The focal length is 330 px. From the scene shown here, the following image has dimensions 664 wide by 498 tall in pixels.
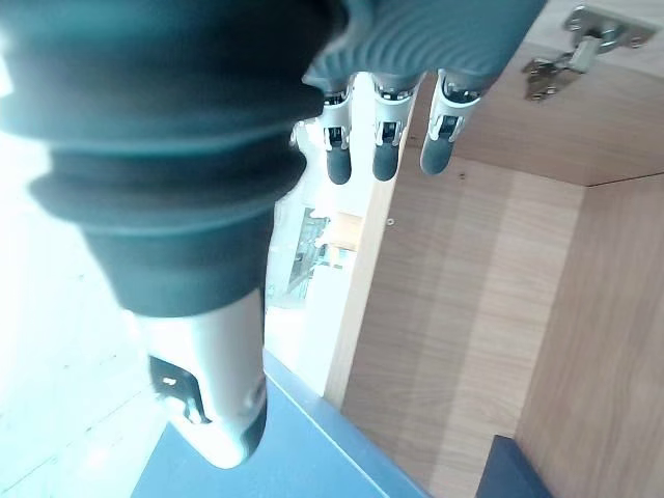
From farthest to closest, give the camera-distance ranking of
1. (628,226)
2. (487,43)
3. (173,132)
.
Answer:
(628,226)
(487,43)
(173,132)

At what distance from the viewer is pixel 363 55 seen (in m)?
0.07

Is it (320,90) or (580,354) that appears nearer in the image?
(320,90)

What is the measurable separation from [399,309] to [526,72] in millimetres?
311

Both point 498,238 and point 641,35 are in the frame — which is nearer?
point 641,35

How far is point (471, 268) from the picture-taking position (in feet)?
1.46

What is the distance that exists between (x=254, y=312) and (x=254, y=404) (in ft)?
0.08

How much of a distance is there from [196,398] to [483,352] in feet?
1.53

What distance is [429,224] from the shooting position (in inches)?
17.32

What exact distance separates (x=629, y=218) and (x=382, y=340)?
11.95 inches

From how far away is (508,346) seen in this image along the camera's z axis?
17.63 inches

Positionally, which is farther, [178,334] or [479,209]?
[479,209]

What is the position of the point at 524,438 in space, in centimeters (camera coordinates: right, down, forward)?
(27.8, 23.2, 43.9)

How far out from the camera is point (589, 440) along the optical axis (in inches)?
12.80

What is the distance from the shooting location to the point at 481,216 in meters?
0.44

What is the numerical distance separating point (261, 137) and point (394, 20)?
0.117 feet

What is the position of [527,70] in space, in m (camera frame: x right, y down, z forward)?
(0.119, -0.110, 0.184)

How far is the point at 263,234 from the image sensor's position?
0.06m

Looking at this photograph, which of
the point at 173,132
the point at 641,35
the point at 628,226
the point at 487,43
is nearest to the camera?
the point at 173,132

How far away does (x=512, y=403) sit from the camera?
45.2cm

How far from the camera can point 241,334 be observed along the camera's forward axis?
67 millimetres

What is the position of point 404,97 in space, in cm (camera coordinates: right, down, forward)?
(3.8, -7.3, 14.3)

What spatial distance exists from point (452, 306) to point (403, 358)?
0.10m
